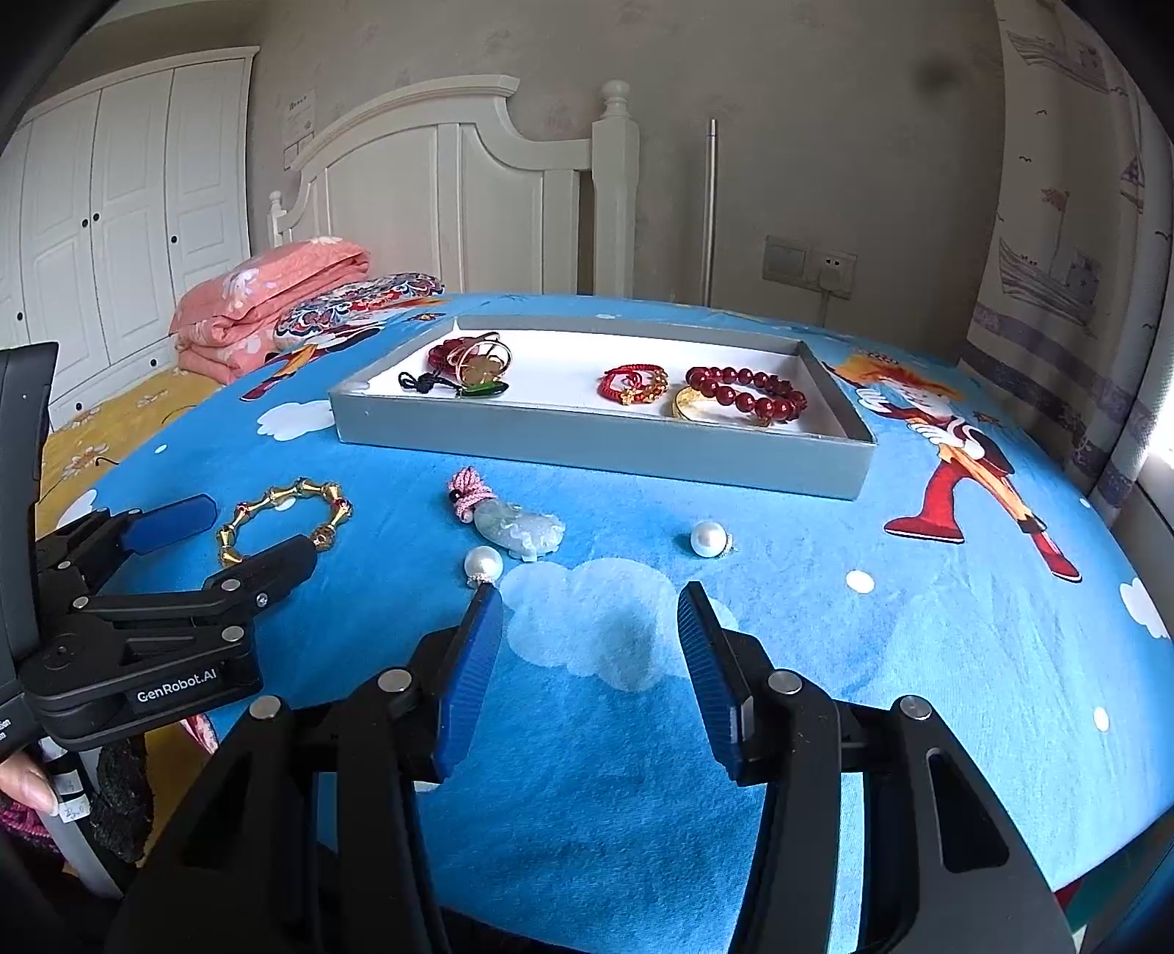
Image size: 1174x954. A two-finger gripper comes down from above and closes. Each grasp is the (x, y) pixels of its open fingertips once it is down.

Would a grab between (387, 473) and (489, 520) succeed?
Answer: No

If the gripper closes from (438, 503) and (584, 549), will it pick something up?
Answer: Yes

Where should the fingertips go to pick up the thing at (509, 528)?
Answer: [[436, 489], [588, 574]]

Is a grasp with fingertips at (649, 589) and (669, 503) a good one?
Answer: No

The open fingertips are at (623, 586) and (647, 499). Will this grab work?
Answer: No

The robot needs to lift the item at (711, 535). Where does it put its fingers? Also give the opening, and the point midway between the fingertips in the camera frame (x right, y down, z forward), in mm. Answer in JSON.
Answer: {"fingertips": [[693, 517], [727, 583]], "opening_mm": 38, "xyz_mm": [46, 24, 170]}

